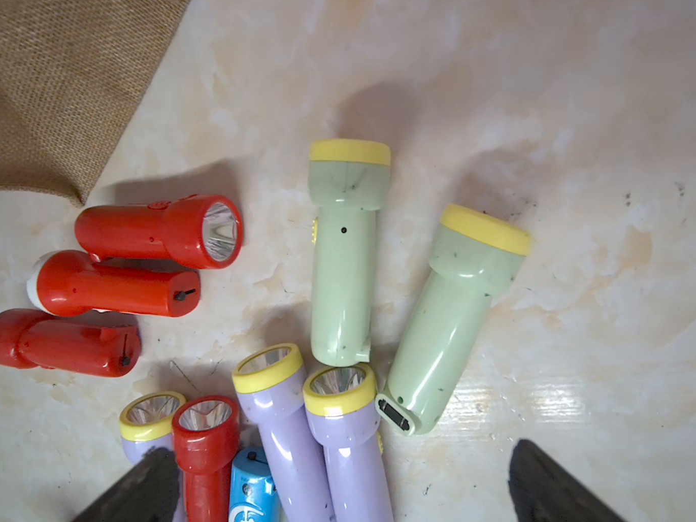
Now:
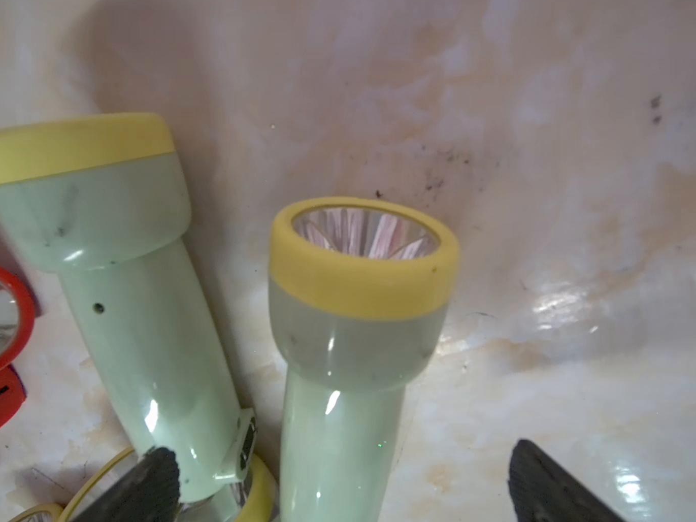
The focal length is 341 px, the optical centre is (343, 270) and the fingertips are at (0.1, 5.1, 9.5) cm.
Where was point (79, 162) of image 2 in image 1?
[369, 159]
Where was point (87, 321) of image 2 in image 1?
[331, 237]
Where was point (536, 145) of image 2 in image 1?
[570, 204]
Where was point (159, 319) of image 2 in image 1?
[364, 247]
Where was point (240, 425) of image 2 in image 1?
[369, 333]
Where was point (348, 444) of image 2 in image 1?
[463, 326]
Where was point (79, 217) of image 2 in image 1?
[362, 182]
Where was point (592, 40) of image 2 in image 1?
[602, 162]
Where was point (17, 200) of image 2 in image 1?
[342, 169]
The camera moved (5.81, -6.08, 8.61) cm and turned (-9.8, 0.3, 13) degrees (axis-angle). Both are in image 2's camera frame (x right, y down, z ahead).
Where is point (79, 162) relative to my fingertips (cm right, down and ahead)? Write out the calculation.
Same point in image 1: (369, 159)
Lens distortion: small
With the camera's turn undone = (369, 159) rotated by (9.8, -0.3, -13) degrees = (335, 87)
Disparity in x = 335 - 79 = 256 px
Pixels from centre = 335 - 343 = -8 px
Depth = (focal length · move right - pixels from centre · move ahead) / disparity = (341 · 5.81 - (-8) · 8.61) / 256 = (1981.21 - (-68.88)) / 256 = 2050.09 / 256 = 8.0 cm
Right of the camera = (x - centre x) · depth / focal length = (79 - 343) · 8.0 / 341 = -6.2 cm
Down from the camera = (y - centre y) · depth / focal length = (162 - 270) · 8.0 / 341 = -2.5 cm
From the fingertips = (right, down, depth) - fingertips = (-6.2, -2.5, 8.0) - (0.1, 5.1, 9.5) = (-6.3, -7.6, -1.5) cm
Would closing now pinch that exact spot? no
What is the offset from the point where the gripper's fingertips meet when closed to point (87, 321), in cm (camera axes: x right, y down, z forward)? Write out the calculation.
Same point in image 1: (331, 237)
Lens distortion: small
With the camera's turn undone = (331, 237) rotated by (9.8, -0.3, -13) degrees = (315, 181)
Disparity in x = 315 - 87 = 228 px
Pixels from centre = 315 - 343 = -28 px
Depth = (focal length · move right - pixels from centre · move ahead) / disparity = (341 · 5.81 - (-28) · 8.61) / 228 = (1981.21 - (-241.08)) / 228 = 2222.29 / 228 = 9.7 cm
Right of the camera = (x - centre x) · depth / focal length = (87 - 343) · 9.7 / 341 = -7.3 cm
Down from the camera = (y - centre y) · depth / focal length = (321 - 270) · 9.7 / 341 = 1.5 cm
From the fingertips = (right, down, depth) - fingertips = (-7.3, 1.5, 9.7) - (0.1, 5.1, 9.5) = (-7.4, -3.6, 0.2) cm
Would closing now pinch that exact spot? no
